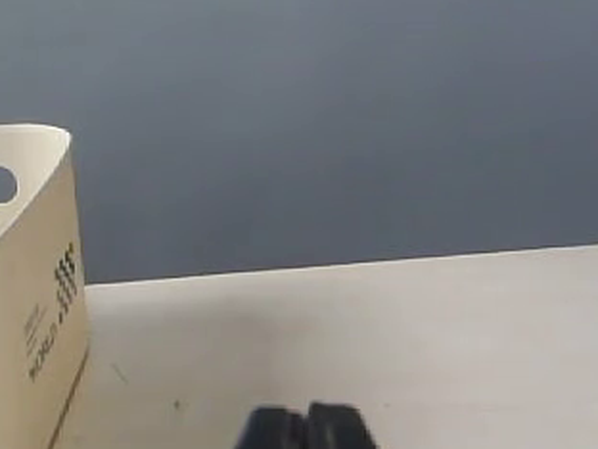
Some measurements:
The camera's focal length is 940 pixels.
> How far is the flat blue-grey wall near x=374, y=12 from where the picture was taken?
The distance from the camera to the flat blue-grey wall near x=374, y=12 is 93.3 cm.
> what is distance of point x=89, y=426 to the camera
Relative to the camera, point x=89, y=426 sits at a depth of 53.1 cm.
> Is point x=54, y=150 at less than 80 cm from the camera?
yes
> Guess how far point x=547, y=110 is from the lens.
Point x=547, y=110 sits 97.6 cm from the camera.
> Checking: how far is point x=340, y=144 from my camera right now?
Relative to the camera, point x=340, y=144 sits at a depth of 98.2 cm.
> Where along the depth axis is point x=217, y=259, counting from the camera?
The scene depth at point x=217, y=259 is 102.7 cm.
> Determine whether point x=98, y=110 is positioned at a distance of less than 200 cm from the camera.
yes
> Along the viewing direction, how far away is point x=225, y=219?
The distance between the lens and point x=225, y=219 is 100.9 cm.
